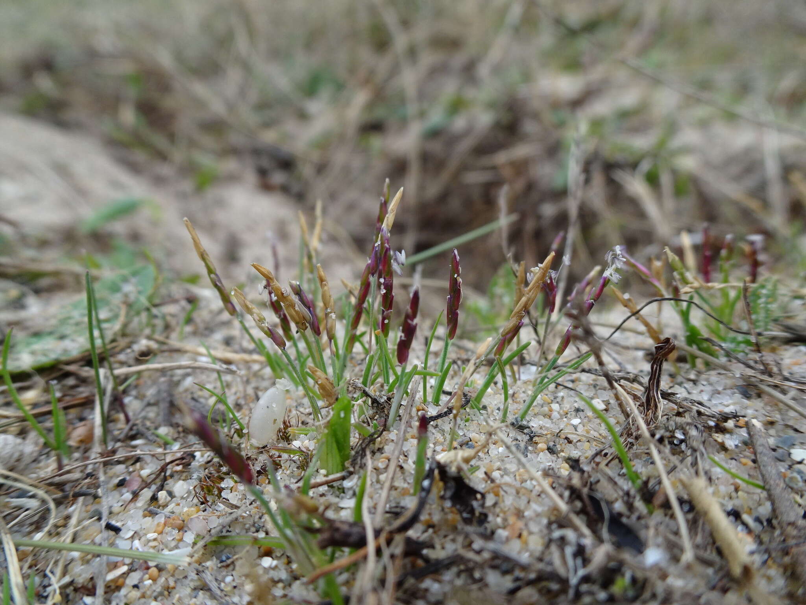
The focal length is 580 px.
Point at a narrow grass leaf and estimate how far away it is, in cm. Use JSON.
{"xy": [102, 551], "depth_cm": 7.1}
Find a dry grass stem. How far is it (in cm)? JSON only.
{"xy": [661, 473], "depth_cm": 6.7}
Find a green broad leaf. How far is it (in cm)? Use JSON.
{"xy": [76, 321], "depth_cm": 11.1}
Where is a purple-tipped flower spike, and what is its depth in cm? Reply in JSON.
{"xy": [598, 291], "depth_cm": 7.9}
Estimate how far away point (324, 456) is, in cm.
7.5
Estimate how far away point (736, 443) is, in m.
0.078
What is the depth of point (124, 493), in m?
0.083
